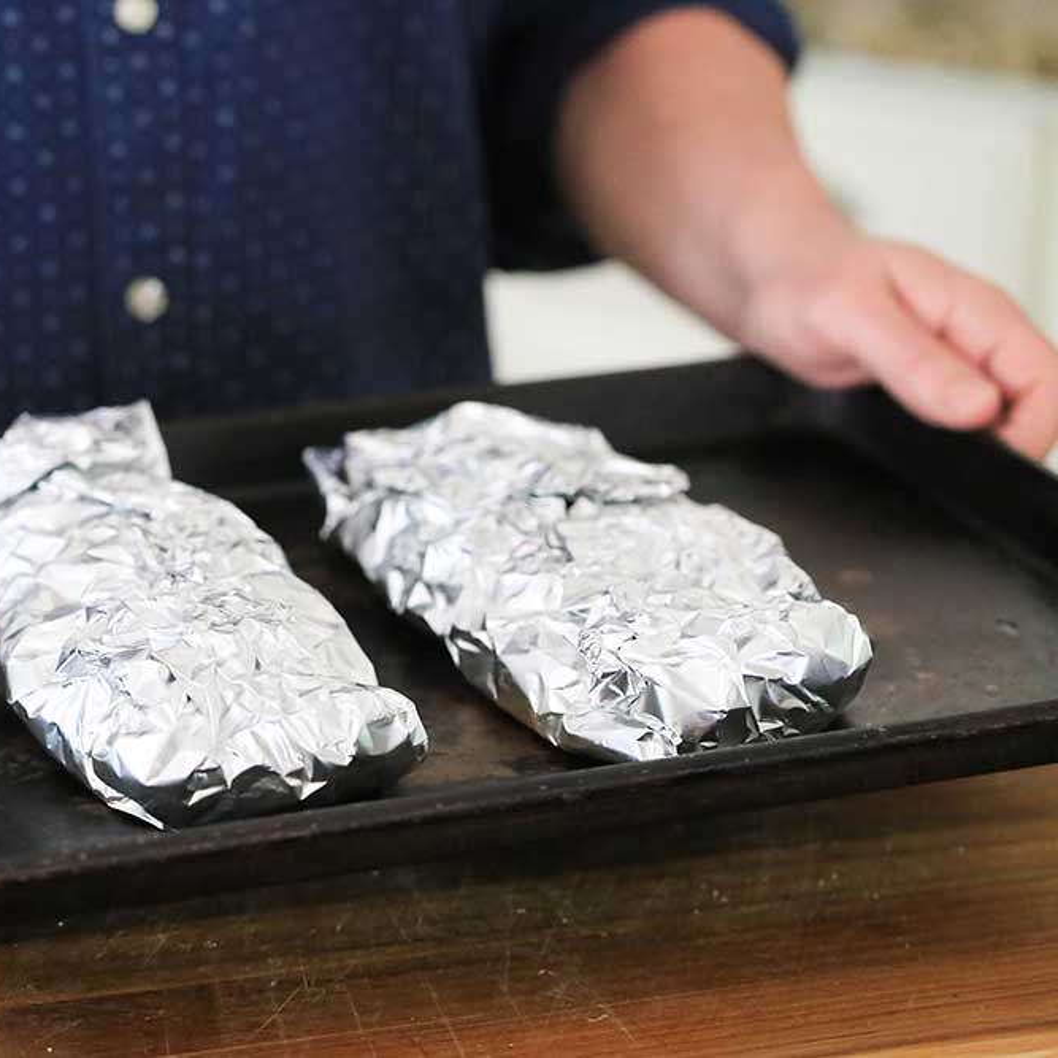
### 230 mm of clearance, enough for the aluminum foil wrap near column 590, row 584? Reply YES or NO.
YES

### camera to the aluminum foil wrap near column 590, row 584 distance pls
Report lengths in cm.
Maybe 110.5 cm.

